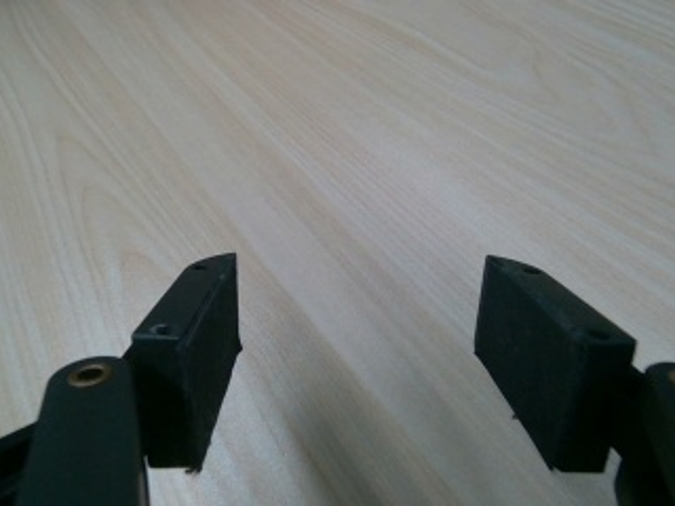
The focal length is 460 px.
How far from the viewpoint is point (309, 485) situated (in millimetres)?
113

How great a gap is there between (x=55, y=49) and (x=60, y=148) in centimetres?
8.4

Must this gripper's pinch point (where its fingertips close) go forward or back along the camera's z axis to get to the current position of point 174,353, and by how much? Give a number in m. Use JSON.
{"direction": "back", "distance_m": 0.047}

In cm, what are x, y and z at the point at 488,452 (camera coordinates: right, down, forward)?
(3.7, 4.9, 11.4)

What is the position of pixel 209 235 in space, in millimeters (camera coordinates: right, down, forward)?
(-45, -6, 159)

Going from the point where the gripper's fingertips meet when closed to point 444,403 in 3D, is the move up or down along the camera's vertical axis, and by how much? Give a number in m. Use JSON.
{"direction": "down", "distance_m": 0.033}

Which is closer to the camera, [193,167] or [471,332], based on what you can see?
[471,332]

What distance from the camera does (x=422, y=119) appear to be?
18.0cm

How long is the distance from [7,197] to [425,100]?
0.175 m

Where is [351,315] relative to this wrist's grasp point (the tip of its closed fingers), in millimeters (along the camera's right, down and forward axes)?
(1, 12, 25)

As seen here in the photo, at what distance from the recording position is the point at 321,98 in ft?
0.634

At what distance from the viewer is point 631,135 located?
0.165 meters

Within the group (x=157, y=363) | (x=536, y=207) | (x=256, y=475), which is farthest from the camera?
(x=536, y=207)

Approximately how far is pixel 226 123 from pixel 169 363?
0.145 meters

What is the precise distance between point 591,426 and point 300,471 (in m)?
0.071

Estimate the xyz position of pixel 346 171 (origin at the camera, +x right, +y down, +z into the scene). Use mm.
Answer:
(3, -30, 169)

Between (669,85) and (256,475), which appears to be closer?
(256,475)

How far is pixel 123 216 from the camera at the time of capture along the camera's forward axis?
0.168 m

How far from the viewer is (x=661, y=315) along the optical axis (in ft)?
0.423

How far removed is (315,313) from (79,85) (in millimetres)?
176

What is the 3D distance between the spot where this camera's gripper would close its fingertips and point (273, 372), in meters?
0.039

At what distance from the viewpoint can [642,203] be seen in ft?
0.489

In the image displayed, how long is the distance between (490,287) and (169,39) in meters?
0.215

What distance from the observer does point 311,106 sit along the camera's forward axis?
0.191 metres

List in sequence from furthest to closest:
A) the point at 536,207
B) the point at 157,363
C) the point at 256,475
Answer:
1. the point at 536,207
2. the point at 256,475
3. the point at 157,363

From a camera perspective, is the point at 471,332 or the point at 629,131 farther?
the point at 629,131

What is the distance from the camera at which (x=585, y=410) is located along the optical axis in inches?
2.77
